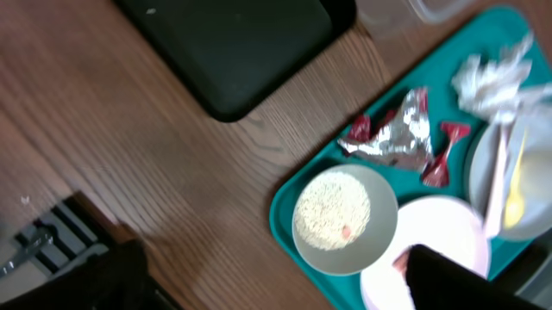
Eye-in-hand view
Give the position of the silver foil wrapper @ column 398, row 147 in the camera frame (x right, y down, z forward), in millimeters.
(138, -10, 317)
